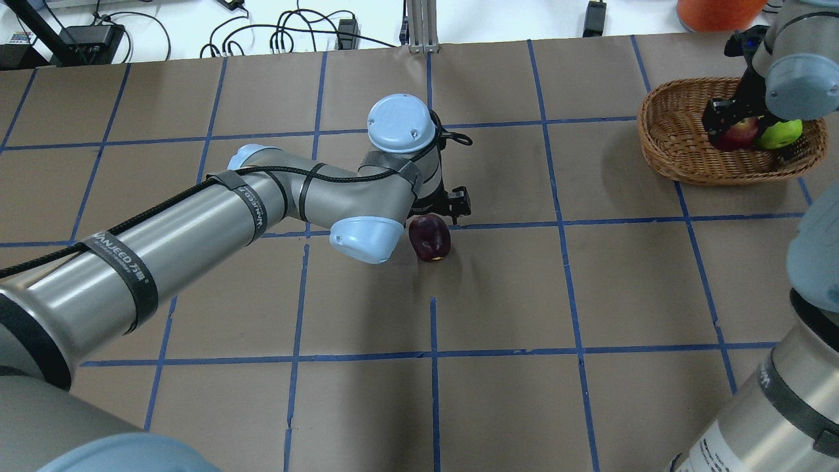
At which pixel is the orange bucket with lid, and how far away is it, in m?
(700, 16), 1.106 m
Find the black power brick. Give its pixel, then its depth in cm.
(94, 44), 122.7 cm
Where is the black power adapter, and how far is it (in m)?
(594, 25), 1.151 m
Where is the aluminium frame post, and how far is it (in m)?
(423, 39), 1.030 m
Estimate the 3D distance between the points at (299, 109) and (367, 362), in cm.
58.2
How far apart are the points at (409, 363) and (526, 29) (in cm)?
90.3
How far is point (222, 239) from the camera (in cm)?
42.8
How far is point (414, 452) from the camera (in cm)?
72.2
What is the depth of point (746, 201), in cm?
87.1
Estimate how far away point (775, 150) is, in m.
0.893
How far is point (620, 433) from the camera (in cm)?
72.0
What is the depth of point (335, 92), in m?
1.040
